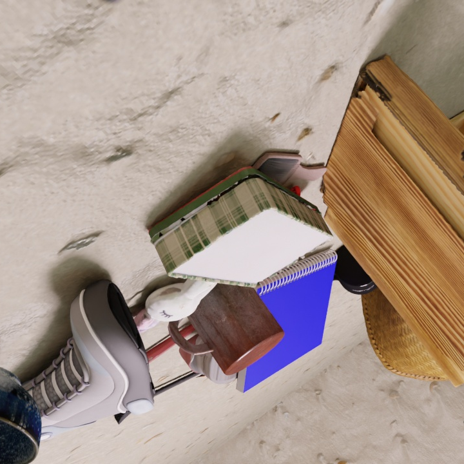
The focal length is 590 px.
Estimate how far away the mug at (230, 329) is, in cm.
70.9
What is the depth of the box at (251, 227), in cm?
57.8
